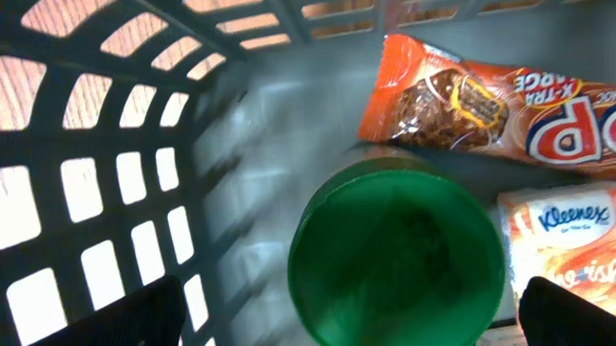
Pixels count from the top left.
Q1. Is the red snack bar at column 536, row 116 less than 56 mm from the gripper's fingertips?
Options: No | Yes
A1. No

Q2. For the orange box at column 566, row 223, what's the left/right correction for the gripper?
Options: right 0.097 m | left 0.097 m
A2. right 0.097 m

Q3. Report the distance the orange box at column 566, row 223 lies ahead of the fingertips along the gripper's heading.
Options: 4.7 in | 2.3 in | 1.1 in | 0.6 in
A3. 2.3 in

